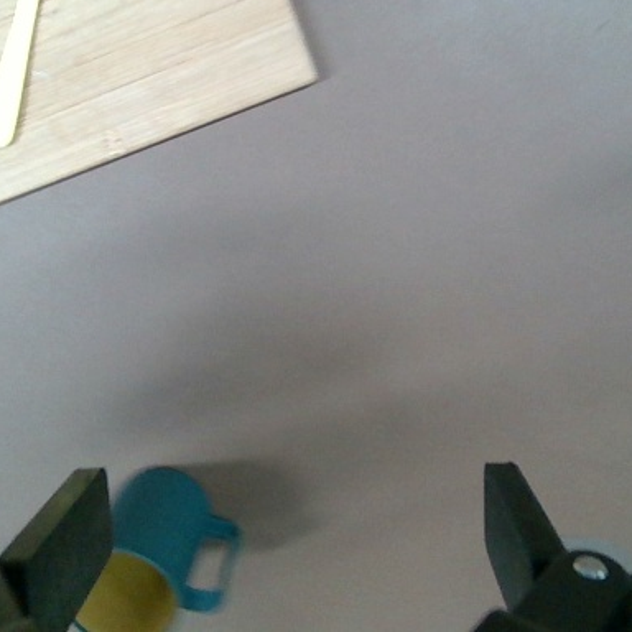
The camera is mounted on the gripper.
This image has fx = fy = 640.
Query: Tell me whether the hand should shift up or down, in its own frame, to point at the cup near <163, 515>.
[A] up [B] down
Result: B
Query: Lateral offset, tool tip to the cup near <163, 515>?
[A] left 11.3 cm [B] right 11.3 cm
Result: A
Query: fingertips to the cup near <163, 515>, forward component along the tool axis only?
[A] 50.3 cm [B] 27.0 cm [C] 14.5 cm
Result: B
